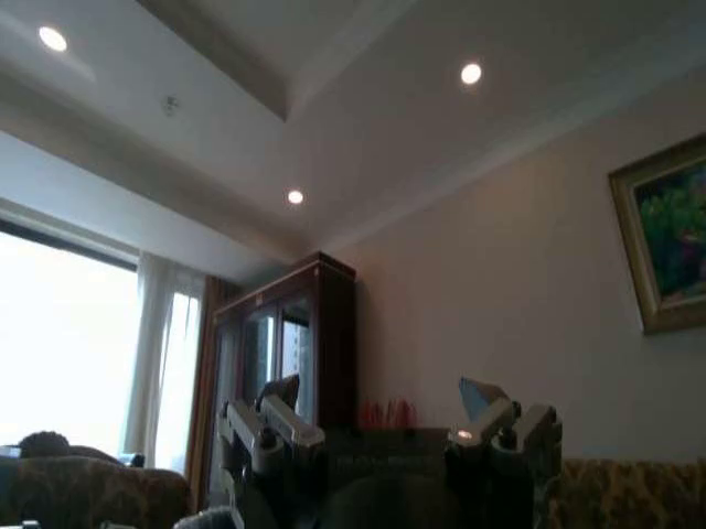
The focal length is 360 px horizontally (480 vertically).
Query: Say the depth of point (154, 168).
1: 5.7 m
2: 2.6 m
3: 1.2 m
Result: 2: 2.6 m
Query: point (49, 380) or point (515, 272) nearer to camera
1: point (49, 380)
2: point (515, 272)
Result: 2: point (515, 272)
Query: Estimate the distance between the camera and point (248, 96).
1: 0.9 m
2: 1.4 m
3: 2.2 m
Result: 3: 2.2 m
